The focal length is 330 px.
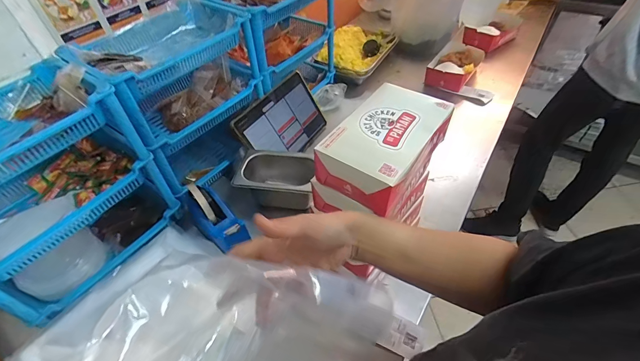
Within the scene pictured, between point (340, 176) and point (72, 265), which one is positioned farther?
point (72, 265)

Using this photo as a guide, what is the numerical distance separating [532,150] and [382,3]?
0.801 m

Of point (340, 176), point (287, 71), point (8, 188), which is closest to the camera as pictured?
point (340, 176)

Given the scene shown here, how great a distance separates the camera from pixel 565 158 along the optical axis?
5.566 feet

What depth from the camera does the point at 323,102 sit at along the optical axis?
0.967m

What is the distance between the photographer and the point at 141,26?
26.46 inches

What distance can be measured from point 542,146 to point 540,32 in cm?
38.9

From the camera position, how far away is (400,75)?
1038mm

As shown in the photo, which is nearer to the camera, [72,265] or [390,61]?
[72,265]

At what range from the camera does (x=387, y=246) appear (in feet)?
1.174

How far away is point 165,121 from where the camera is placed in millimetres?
728

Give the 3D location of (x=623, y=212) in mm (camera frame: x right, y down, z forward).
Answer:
(1435, 153, 1557)

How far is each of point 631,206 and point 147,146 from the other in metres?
2.021

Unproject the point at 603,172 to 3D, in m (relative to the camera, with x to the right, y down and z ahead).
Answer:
(1.168, -0.034, 1.361)

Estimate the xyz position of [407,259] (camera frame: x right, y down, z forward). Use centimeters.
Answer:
(9.7, 8.7, 36.3)

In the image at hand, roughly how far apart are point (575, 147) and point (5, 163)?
2.019m

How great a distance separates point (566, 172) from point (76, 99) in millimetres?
2096

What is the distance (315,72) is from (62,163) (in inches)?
28.72

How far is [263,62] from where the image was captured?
74.9cm

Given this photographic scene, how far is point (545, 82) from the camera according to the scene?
1776 millimetres

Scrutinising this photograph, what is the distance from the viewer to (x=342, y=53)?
1.045 metres

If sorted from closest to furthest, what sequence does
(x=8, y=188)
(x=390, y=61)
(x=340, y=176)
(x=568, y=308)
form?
(x=568, y=308)
(x=340, y=176)
(x=8, y=188)
(x=390, y=61)
